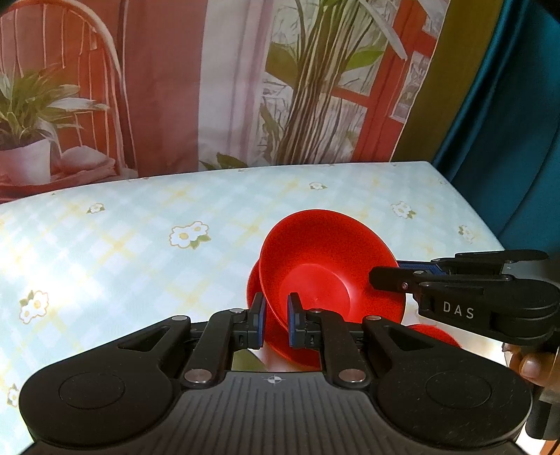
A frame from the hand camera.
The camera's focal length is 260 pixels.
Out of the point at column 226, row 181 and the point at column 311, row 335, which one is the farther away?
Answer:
the point at column 226, row 181
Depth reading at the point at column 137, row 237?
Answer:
~24.9 centimetres
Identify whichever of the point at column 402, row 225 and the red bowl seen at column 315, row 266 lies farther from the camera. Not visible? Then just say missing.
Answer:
the point at column 402, row 225
